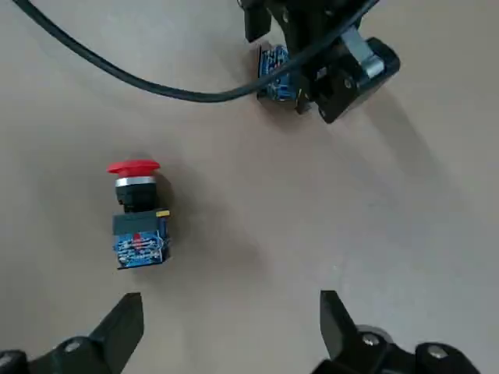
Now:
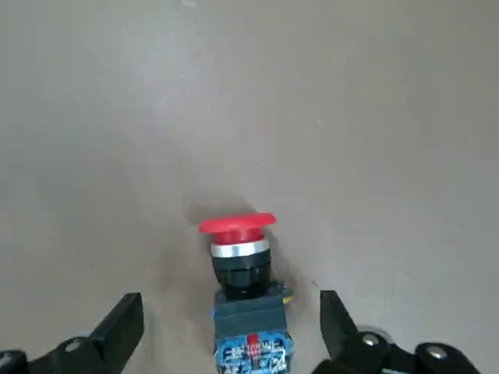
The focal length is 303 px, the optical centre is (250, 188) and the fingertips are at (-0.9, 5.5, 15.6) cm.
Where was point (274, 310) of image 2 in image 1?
[151, 219]
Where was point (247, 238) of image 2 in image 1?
[136, 174]
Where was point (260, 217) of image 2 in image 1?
[146, 162]
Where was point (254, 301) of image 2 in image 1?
[139, 213]
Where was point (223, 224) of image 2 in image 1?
[120, 166]
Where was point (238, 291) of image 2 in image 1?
[127, 206]
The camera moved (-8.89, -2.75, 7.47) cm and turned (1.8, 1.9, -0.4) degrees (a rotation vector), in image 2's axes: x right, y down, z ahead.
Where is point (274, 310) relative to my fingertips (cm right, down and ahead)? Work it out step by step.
Match in image 1: (151, 219)
Lens distortion: small
With the camera's turn undone = (151, 219) rotated by (-1.8, -1.9, 0.4) degrees = (139, 228)
Parallax in x = 139 - 274 = -135 px
Pixels from centre = 139 - 250 = -111 px
Depth = (focal length * move right - pixels from centre * move ahead) / parallax = (303 * (-8.89) - (-111) * 7.47) / (-135) = (-2693.67 - (-829.17)) / (-135) = -1864.5 / (-135) = 13.8 cm
Right of the camera = (x - centre x) * depth / focal length = (274 - 250) * 13.8 / 303 = 1.1 cm
Down from the camera = (y - centre y) * depth / focal length = (310 - 188) * 13.8 / 303 = 5.6 cm
From the fingertips = (right, down, depth) - fingertips = (1.1, 5.6, 13.8) - (-0.9, 5.5, 15.6) = (2.0, 0.1, -1.8) cm
Between the fingers? yes
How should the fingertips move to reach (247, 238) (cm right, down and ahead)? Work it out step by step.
Match in image 1: (136, 174)
Lens distortion: small
With the camera's turn undone = (136, 174) rotated by (-1.8, -1.9, 0.4) degrees = (125, 183)
Parallax in x = 125 - 247 = -122 px
Pixels from centre = 125 - 250 = -125 px
Depth = (focal length * move right - pixels from centre * move ahead) / parallax = (303 * (-8.89) - (-125) * 7.47) / (-122) = (-2693.67 - (-933.75)) / (-122) = -1759.92 / (-122) = 14.4 cm
Right of the camera = (x - centre x) * depth / focal length = (247 - 250) * 14.4 / 303 = -0.1 cm
Down from the camera = (y - centre y) * depth / focal length = (238 - 188) * 14.4 / 303 = 2.4 cm
From the fingertips = (right, down, depth) - fingertips = (-0.1, 2.4, 14.4) - (-0.9, 5.5, 15.6) = (0.8, -3.1, -1.2) cm
Between the fingers? no
